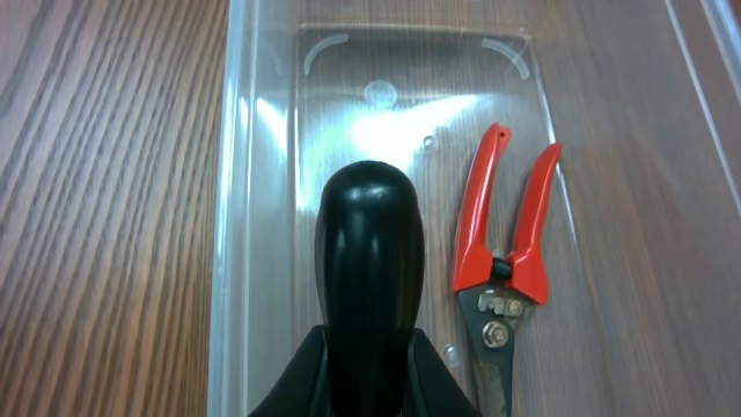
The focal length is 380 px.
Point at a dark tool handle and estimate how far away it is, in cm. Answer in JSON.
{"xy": [368, 221], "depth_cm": 6.6}
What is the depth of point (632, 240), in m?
0.211
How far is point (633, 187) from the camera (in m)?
0.220
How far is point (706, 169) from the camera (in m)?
0.226
